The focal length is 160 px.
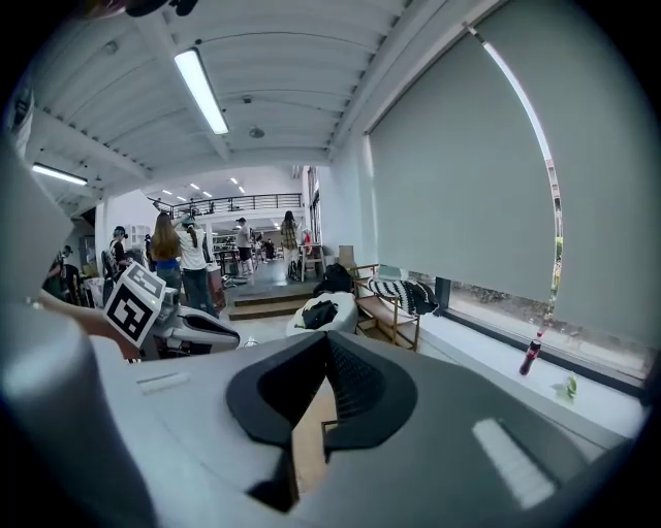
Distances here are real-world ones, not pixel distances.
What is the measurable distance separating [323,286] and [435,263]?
4.662 ft

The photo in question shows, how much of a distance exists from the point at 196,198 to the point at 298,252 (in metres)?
4.040

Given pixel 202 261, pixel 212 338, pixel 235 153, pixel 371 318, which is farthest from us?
pixel 235 153

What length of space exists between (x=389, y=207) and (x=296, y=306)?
1.998 m

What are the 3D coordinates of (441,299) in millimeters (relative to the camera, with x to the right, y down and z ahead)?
(968, 352, 1154)

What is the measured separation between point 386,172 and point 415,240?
2.939 ft

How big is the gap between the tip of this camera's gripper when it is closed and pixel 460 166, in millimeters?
1343

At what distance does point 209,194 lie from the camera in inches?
159.37

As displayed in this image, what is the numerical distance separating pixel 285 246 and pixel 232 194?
107.19 inches

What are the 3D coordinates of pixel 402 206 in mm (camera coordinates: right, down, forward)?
(752, -540, 1479)

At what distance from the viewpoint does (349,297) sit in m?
1.694

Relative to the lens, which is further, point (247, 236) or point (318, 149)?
point (247, 236)

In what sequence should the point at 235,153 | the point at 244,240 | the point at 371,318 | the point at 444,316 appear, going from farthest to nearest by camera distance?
the point at 244,240, the point at 235,153, the point at 371,318, the point at 444,316

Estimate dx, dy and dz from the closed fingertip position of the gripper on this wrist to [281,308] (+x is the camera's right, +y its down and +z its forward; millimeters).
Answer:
(-770, 758, 2291)

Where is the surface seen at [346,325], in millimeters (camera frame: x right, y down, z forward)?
(163, 636, 1414)

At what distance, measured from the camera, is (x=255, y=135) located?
5.305ft

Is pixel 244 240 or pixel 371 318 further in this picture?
pixel 244 240

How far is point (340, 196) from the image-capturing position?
8.539 feet

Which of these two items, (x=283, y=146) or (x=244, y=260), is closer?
(x=283, y=146)

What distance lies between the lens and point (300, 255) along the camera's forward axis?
3.459 metres

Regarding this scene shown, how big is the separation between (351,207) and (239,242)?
3.626m

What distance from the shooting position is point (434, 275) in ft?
3.848

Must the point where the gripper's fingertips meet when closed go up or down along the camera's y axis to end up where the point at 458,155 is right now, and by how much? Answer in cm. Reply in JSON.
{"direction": "up", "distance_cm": 78.6}

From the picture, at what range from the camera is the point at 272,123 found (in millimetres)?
1830

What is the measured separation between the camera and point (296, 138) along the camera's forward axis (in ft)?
7.665

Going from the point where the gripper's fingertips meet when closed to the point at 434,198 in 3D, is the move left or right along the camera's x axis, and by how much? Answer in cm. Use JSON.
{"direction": "right", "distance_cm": 86.1}

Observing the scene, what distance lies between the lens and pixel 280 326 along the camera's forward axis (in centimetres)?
201.9
